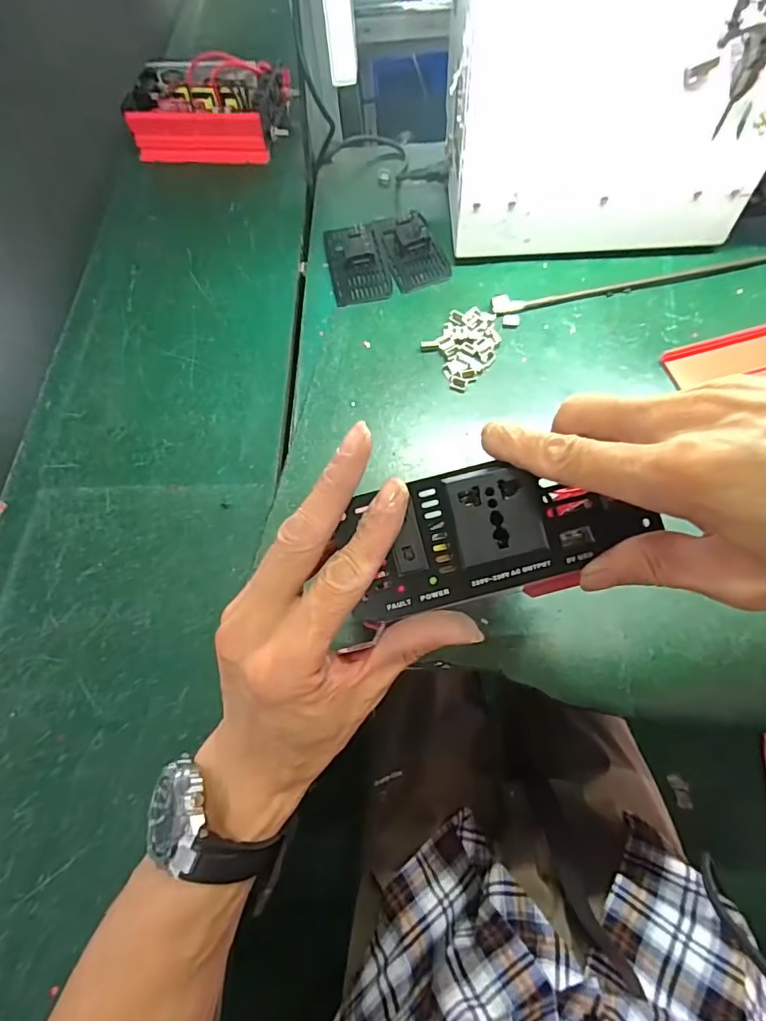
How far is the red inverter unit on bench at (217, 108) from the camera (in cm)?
78.5
